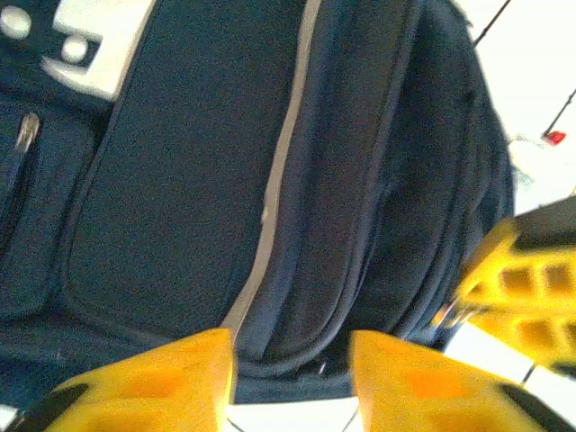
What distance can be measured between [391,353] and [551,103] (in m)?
0.357

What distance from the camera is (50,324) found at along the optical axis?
0.634 feet

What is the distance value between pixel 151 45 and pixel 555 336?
0.276m

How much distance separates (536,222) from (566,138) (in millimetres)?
269

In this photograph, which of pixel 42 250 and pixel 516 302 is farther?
pixel 42 250

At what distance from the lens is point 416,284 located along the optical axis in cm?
13.9

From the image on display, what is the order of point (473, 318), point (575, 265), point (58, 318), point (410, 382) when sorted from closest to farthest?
point (410, 382)
point (575, 265)
point (473, 318)
point (58, 318)

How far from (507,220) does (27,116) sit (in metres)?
0.256

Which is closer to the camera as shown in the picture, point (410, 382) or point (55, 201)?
point (410, 382)

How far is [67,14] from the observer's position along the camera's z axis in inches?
11.31

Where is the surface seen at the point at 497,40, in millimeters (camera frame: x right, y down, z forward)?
(194, -163, 325)

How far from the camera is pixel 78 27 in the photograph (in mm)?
287

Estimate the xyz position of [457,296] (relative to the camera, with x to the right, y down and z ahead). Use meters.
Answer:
(0.065, 0.030, 0.135)

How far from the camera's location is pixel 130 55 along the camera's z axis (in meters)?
0.287

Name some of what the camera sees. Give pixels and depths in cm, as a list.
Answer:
- navy backpack (180,180): 22.1 cm

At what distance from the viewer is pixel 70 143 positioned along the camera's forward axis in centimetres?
21.2

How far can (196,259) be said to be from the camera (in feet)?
0.681

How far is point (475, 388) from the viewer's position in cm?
6.4
